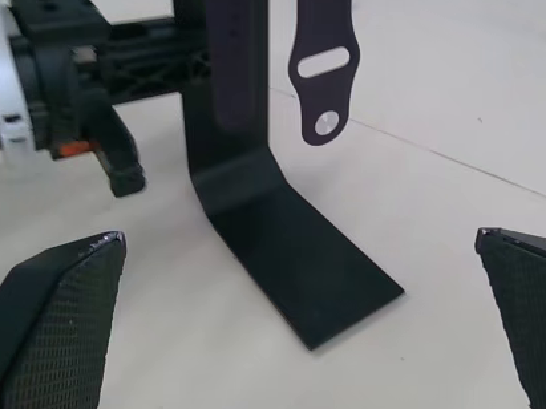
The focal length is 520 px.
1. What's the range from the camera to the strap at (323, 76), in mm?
209 millimeters
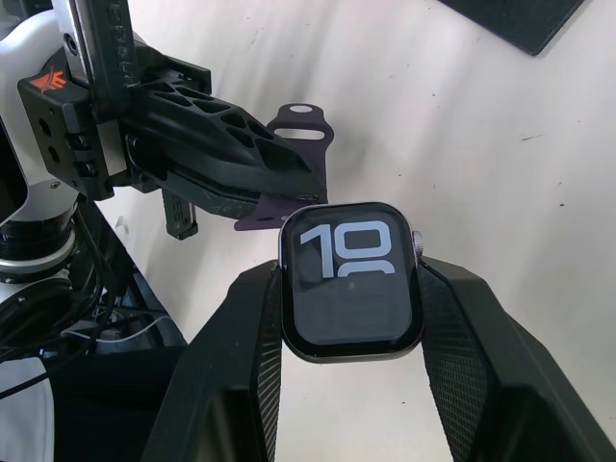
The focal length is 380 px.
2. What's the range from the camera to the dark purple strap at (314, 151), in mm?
149 millimeters
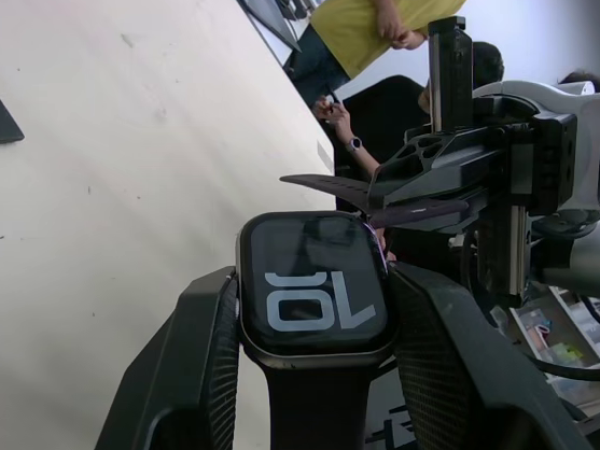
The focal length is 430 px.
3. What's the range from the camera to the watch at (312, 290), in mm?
93 millimeters
